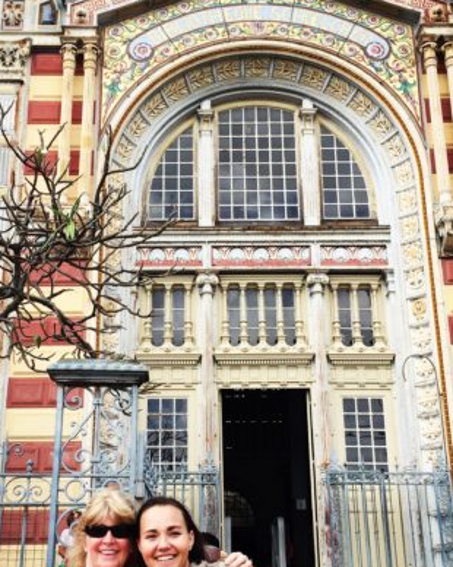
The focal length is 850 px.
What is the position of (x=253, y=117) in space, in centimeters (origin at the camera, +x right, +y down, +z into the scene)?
(48, -294, 1510)

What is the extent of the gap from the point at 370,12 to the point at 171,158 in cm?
436

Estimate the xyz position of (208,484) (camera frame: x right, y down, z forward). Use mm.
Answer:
(-255, 2783, 11758)

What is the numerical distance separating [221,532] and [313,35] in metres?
8.51

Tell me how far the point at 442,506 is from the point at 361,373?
242 centimetres

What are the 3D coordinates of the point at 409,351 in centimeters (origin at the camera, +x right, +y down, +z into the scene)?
(283, 105, 1324)

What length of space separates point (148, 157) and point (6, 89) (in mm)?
2596

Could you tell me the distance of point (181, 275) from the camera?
13857mm

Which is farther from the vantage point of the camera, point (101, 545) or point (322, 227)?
point (322, 227)

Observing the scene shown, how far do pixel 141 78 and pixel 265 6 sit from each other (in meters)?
2.60

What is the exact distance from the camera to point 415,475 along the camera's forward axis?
11.8 meters

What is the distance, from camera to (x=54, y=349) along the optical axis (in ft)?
41.3

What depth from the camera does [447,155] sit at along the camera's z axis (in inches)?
546

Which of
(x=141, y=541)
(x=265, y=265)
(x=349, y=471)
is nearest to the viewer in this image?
(x=141, y=541)

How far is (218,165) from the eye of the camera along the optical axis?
1466 centimetres

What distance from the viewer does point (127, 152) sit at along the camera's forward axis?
1431cm

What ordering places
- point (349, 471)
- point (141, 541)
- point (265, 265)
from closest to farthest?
point (141, 541) → point (349, 471) → point (265, 265)

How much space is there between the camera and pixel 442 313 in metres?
13.0

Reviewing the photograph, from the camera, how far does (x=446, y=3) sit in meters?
14.9

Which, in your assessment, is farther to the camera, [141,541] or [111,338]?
[111,338]

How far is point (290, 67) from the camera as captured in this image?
15.0 meters

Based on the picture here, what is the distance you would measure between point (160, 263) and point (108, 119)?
257 cm

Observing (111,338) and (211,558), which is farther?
(111,338)
